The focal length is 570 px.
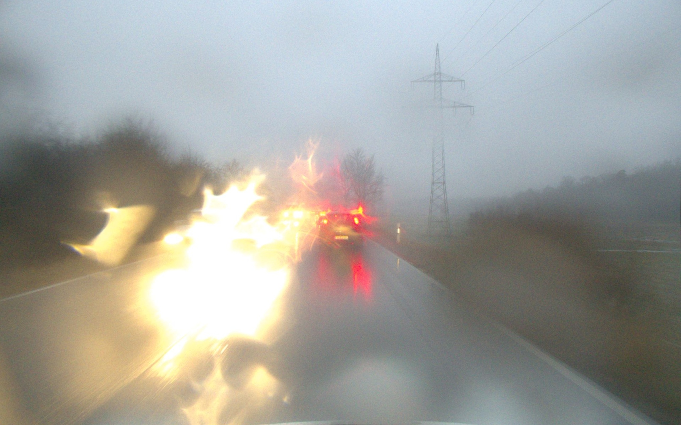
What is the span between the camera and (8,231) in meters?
17.6

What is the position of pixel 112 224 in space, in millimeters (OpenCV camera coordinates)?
(-10724, 651, 26295)

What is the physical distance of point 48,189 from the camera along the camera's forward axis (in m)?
20.1

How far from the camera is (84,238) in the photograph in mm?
22332

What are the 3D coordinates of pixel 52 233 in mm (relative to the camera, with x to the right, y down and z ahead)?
(-10377, 832, 20225)

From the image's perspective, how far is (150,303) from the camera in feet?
30.2

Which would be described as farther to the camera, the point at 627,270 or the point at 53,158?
the point at 53,158

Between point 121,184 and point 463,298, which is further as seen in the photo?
point 121,184

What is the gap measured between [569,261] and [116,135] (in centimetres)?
2501

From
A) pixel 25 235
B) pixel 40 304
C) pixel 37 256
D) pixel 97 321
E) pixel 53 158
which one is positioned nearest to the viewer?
pixel 97 321

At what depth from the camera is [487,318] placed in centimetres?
856

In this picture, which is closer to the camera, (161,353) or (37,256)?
(161,353)

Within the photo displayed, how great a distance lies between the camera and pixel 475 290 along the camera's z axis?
11031 mm

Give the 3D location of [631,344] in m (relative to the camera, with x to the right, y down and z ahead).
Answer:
(3.33, 1.51, 6.70)

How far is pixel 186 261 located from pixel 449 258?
25.3ft

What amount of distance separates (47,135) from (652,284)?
70.7 ft

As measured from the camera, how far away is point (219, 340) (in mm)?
6991

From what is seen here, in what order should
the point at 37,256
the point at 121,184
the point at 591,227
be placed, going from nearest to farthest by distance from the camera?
the point at 591,227
the point at 37,256
the point at 121,184

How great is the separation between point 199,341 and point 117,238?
22.5 metres

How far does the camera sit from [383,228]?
81.8 feet

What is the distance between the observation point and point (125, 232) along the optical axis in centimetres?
2764

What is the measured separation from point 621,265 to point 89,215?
824 inches

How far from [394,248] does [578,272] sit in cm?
1198
